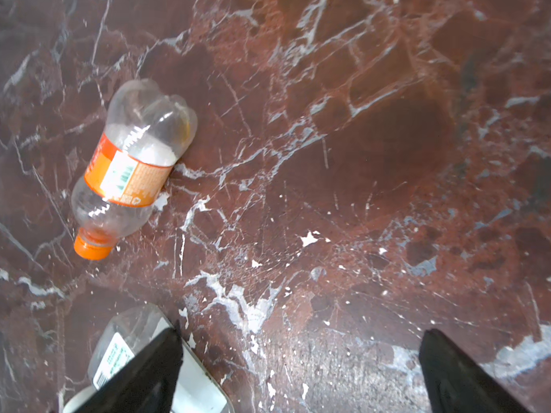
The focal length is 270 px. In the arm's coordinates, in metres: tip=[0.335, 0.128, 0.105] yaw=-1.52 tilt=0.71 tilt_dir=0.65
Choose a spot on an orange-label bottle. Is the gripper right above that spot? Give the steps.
Orange-label bottle: pixel (122, 179)
Spot straight below the gripper: (356, 281)
Offset right in the picture ≈ -0.169 m
Offset up in the picture ≈ 0.068 m
Picture right, in the arm's axes = (cos(yaw), sin(yaw)) = (cos(-1.52), sin(-1.52)) = (0.051, -0.999)
Picture up, in the arm's axes = (-sin(yaw), cos(yaw)) = (0.999, 0.051)
Move = offset right * picture right + offset up * picture up = -0.169 * (0.051, -0.999) + 0.068 * (0.999, 0.051) = (0.059, 0.172) m
Target = tip + move = (0.335, 0.128) + (0.059, 0.172) = (0.394, 0.300) m
Length of the move = sqrt(0.059^2 + 0.172^2) = 0.182 m
Lined up (within 0.02 m)? 0.182 >= 0.02, so no
